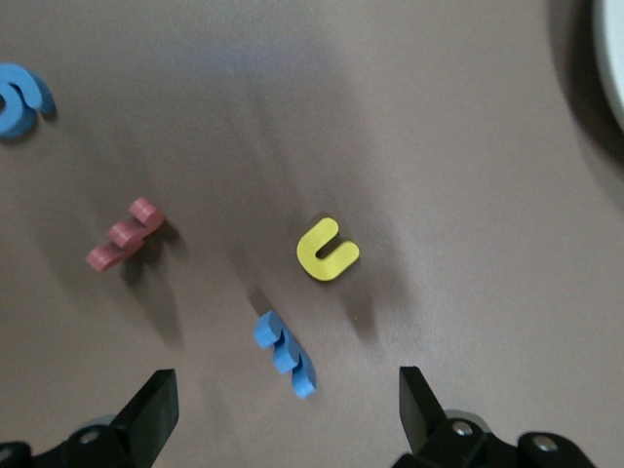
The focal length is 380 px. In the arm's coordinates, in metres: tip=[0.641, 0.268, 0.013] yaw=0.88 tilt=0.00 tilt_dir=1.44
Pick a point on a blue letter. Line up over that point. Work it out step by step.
Blue letter: at (285, 356)
Where the gripper would land: (289, 372)
Offset right in the image ≈ -0.001 m
Offset up in the image ≈ 0.009 m
Image right, in the arm's axes = (cos(yaw), sin(yaw)) = (cos(0.88), sin(0.88)) = (0.637, 0.771)
Image up, in the arm's axes = (-sin(yaw), cos(yaw)) = (-0.771, 0.637)
Move = offset right × image right + offset up × image up = -0.001 × (0.637, 0.771) + 0.009 × (-0.771, 0.637) = (-0.008, 0.005) m
New position = tip + move = (0.641, 0.268) + (-0.008, 0.005) = (0.633, 0.273) m
Distance to move = √((-0.008)² + 0.005²) = 0.009 m
Already lined up (within 0.02 m)? 0.009 < 0.02, so yes
